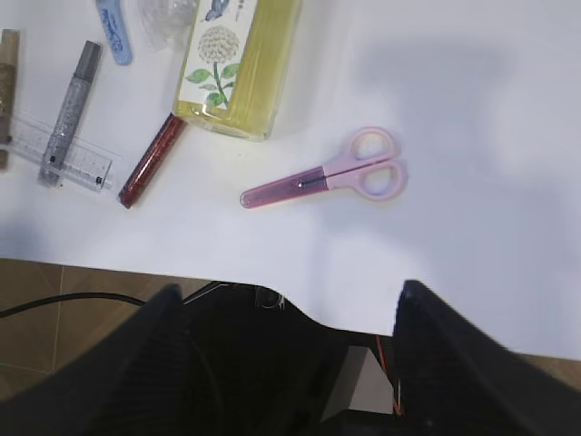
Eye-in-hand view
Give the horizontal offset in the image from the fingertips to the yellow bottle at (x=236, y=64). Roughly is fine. From here, 3 cm left.
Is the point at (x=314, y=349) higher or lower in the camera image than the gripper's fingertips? In the camera image, the point at (x=314, y=349) appears lower than the gripper's fingertips.
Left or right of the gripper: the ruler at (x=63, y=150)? Looks like left.
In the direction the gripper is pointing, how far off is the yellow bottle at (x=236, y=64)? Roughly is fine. Looks like 20 cm.
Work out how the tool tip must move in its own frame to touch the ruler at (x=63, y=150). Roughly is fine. It's 19 cm left, 5 cm down and 28 cm forward in the gripper's frame.
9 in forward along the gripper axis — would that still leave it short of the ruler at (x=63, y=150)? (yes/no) Yes.
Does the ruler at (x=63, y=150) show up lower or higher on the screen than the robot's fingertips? The ruler at (x=63, y=150) is higher in the photo.
